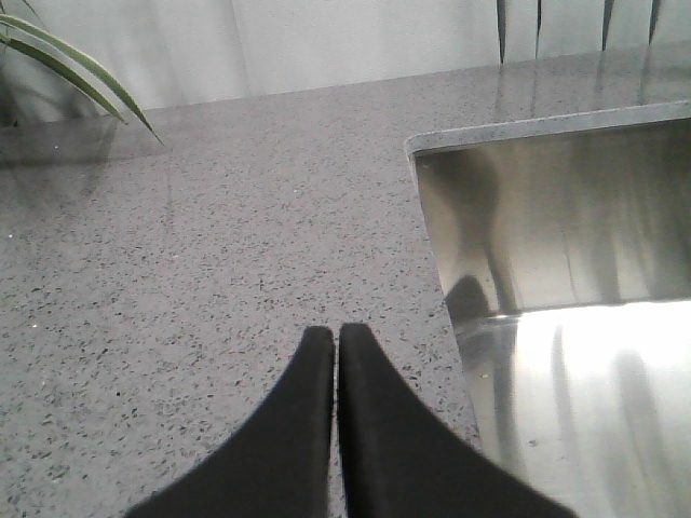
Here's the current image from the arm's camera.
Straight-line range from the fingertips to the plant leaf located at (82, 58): 39.4 centimeters.
